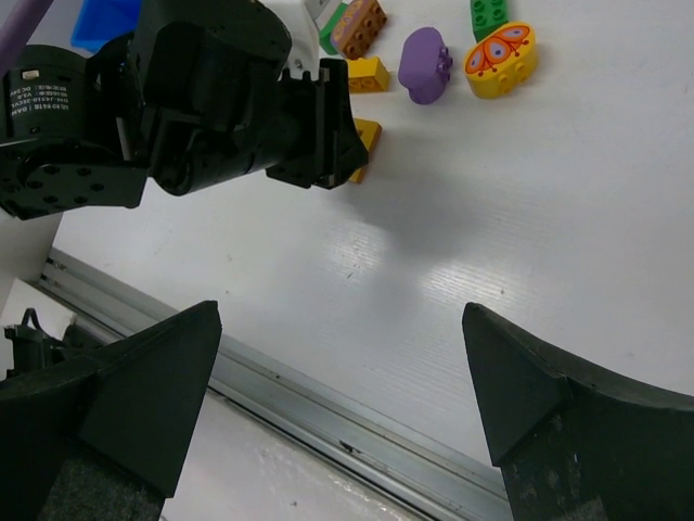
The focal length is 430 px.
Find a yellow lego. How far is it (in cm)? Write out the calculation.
Position in the image: (502, 60)
Endpoints: (487, 38), (519, 83)
Size in the image = sqrt((519 - 487)**2 + (83 - 38)**2) = 55 px
Actual size ~ 4.8 cm
Distance = focal length * actual size / size in the image = 430 * 4.8 / 55 = 37.5 cm
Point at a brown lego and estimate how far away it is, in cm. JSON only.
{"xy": [364, 18], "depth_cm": 44.1}
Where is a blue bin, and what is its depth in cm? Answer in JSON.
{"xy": [104, 21], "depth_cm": 63.5}
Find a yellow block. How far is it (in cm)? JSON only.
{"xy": [370, 130], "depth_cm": 43.3}
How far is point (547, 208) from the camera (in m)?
0.350
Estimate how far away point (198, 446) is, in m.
0.465
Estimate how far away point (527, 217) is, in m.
0.355
